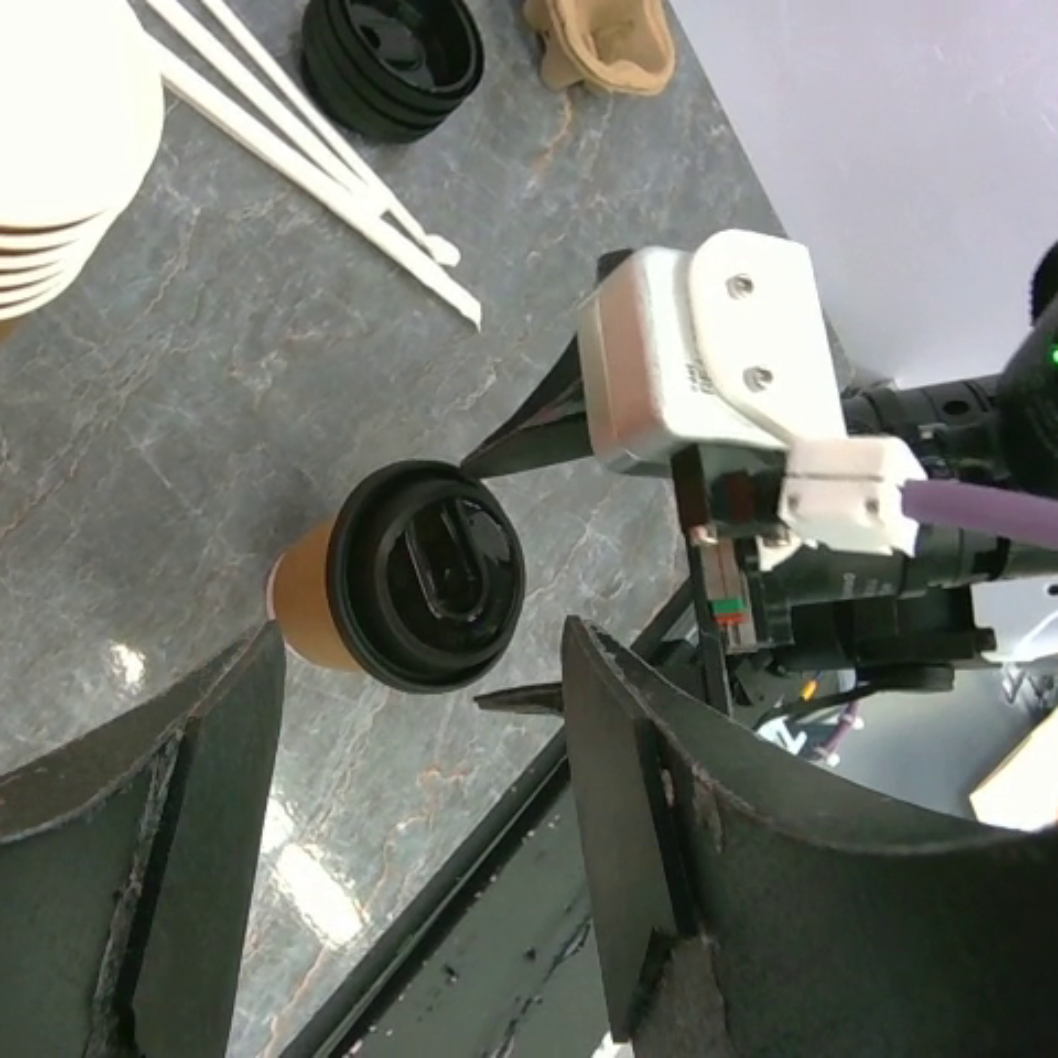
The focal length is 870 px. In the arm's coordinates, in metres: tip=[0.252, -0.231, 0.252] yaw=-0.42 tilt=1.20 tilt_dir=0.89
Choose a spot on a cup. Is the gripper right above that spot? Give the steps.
Cup: at (400, 594)
Where the gripper would land: (99, 701)
Gap right in the picture ≈ 0.079 m
Gap up in the picture ≈ 0.035 m
Picture right, in the arm's axes = (cos(yaw), sin(yaw)) = (cos(-0.42), sin(-0.42)) = (0.913, -0.408)
Picture up, in the arm's axes = (-sin(yaw), cos(yaw)) = (0.408, 0.913)
Move = gap right * picture right + gap up * picture up = 0.079 * (0.913, -0.408) + 0.035 * (0.408, 0.913) = (0.086, 0.000) m
Target = tip + move = (0.252, -0.231) + (0.086, 0.000) = (0.338, -0.231) m
Distance to move = sqrt(0.086^2 + 0.000^2) = 0.086 m
Lined up (within 0.02 m)? 0.086 >= 0.02, so no
